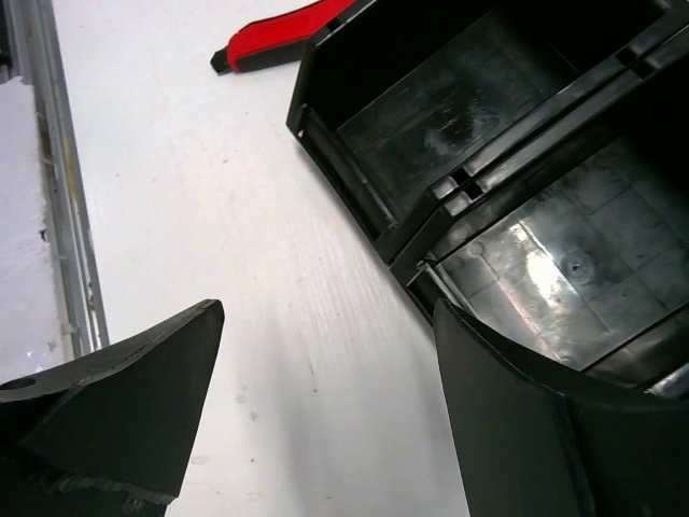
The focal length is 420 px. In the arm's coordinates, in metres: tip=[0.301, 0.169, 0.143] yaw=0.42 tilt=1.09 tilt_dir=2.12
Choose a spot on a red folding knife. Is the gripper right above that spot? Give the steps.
Red folding knife: pixel (269, 42)
Spot straight below the gripper: (384, 327)
Error right in the picture: about -0.080 m
Error up in the picture: about 0.208 m
Picture right, in the arm's axes = (cos(yaw), sin(yaw)) = (cos(0.42), sin(0.42)) = (0.913, 0.408)
Picture up, in the arm's axes = (-sin(yaw), cos(yaw)) = (-0.408, 0.913)
Move = error right * picture right + error up * picture up = -0.080 * (0.913, 0.408) + 0.208 * (-0.408, 0.913) = (-0.158, 0.157) m
New position = tip + move = (0.301, 0.169) + (-0.158, 0.157) = (0.143, 0.326) m
Length of the move = sqrt((-0.158)^2 + 0.157^2) = 0.223 m
Lined up (within 0.02 m)? 0.223 >= 0.02, so no
